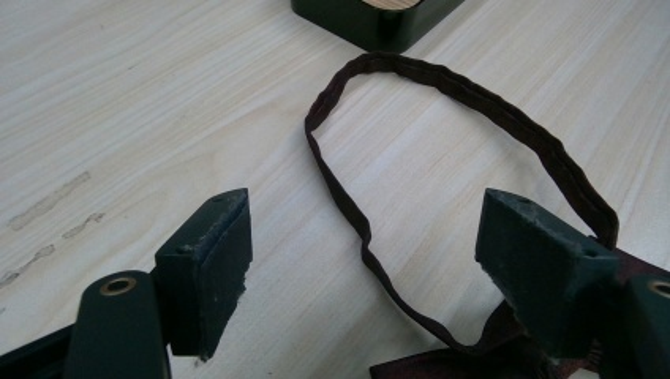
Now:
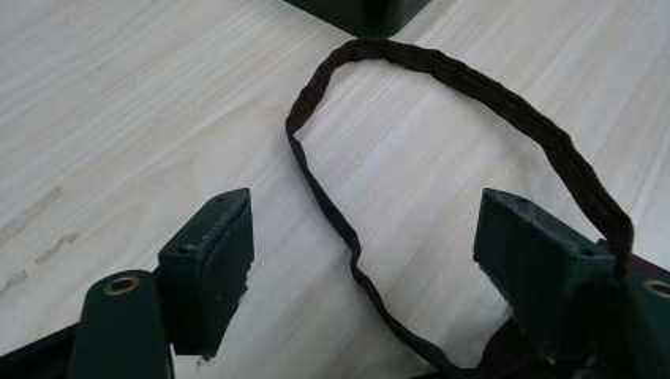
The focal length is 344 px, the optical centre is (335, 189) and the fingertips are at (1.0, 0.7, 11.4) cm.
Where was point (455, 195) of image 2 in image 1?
[458, 193]
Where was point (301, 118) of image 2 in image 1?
[317, 119]
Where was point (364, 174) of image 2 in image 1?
[374, 172]
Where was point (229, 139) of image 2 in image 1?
[250, 135]
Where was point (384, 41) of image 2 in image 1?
[395, 56]
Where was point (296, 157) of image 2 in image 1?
[313, 152]
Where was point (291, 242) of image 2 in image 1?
[305, 229]
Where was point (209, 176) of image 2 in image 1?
[230, 167]
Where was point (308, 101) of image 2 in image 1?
[325, 104]
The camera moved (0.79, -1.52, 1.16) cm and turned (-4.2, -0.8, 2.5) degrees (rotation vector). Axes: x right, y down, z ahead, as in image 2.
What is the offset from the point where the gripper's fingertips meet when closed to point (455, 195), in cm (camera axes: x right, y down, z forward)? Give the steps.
In image 1: (458, 193)
Lens distortion: small
Corrected for the turn = (458, 193) rotated by (4.2, 0.8, -2.5) degrees = (463, 162)
Shift in y = 162 - 195 = -33 px
Pixels from centre = 162 - 189 = -27 px
Depth = (focal length · move down - pixels from centre · move ahead) / shift = (344 · (-1.52) - (-27) · 1.16) / (-33) = (-522.88 - (-31.32)) / (-33) = -491.56 / (-33) = 14.9 cm
Right of the camera = (x - centre x) · depth / focal length = (455 - 335) · 14.9 / 344 = 5.2 cm
Down from the camera = (y - centre y) · depth / focal length = (195 - 189) · 14.9 / 344 = 0.3 cm
From the fingertips = (right, down, depth) - fingertips = (5.2, 0.3, 14.9) - (1.0, 0.7, 11.4) = (4.2, -0.4, 3.5) cm
Between the fingers? no
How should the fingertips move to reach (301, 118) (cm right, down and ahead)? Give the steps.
In image 1: (317, 119)
Lens distortion: small
Corrected for the turn = (317, 119) rotated by (4.2, 0.8, -2.5) degrees = (318, 93)
Shift in y = 93 - 118 = -25 px
Pixels from centre = 93 - 189 = -96 px
Depth = (focal length · move down - pixels from centre · move ahead) / shift = (344 · (-1.52) - (-96) · 1.16) / (-25) = (-522.88 - (-111.36)) / (-25) = -411.52 / (-25) = 16.5 cm
Right of the camera = (x - centre x) · depth / focal length = (301 - 335) · 16.5 / 344 = -1.6 cm
Down from the camera = (y - centre y) · depth / focal length = (118 - 189) · 16.5 / 344 = -3.4 cm
From the fingertips = (right, down, depth) - fingertips = (-1.6, -3.4, 16.5) - (1.0, 0.7, 11.4) = (-2.6, -4.1, 5.1) cm
Between the fingers? no
